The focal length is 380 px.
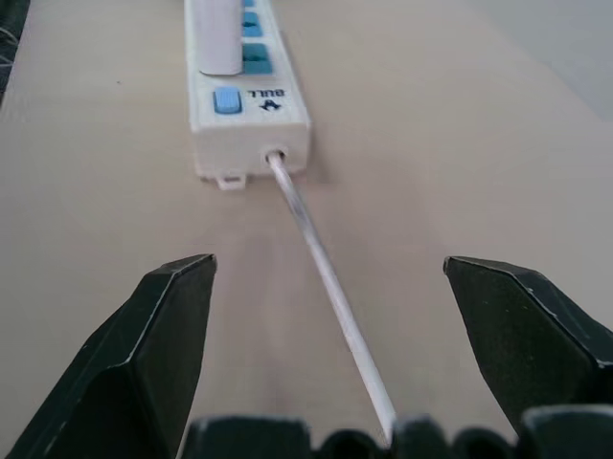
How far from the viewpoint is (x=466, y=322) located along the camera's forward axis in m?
0.096

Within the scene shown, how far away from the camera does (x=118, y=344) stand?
2.36 inches

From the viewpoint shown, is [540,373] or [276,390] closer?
[540,373]

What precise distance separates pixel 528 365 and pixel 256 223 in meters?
0.141

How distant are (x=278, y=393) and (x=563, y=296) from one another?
0.093 m

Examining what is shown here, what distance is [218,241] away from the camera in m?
0.180

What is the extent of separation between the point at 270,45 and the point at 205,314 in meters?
0.196

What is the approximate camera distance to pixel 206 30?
0.616 ft

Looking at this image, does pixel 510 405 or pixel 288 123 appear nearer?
pixel 510 405

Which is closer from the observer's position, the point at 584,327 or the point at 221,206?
the point at 584,327

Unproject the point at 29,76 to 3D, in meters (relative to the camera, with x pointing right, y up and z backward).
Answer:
(-0.175, 0.098, -0.240)

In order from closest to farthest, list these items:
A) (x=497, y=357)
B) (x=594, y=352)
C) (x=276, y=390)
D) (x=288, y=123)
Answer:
(x=594, y=352) → (x=497, y=357) → (x=276, y=390) → (x=288, y=123)

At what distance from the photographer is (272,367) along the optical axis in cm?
13.5

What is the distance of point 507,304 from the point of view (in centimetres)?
7.5

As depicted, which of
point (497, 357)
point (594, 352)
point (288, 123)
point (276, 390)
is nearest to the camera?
point (594, 352)

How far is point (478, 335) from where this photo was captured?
0.089 m

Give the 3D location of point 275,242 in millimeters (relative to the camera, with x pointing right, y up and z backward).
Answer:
(-13, -7, -184)

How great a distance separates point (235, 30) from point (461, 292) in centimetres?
16.8

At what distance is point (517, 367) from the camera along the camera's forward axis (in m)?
0.073

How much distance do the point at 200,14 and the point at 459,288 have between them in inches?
6.80

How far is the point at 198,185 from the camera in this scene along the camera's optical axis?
0.666 ft

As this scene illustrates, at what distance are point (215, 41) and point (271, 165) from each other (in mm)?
69

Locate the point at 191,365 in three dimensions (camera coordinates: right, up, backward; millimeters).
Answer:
(-24, -29, -81)
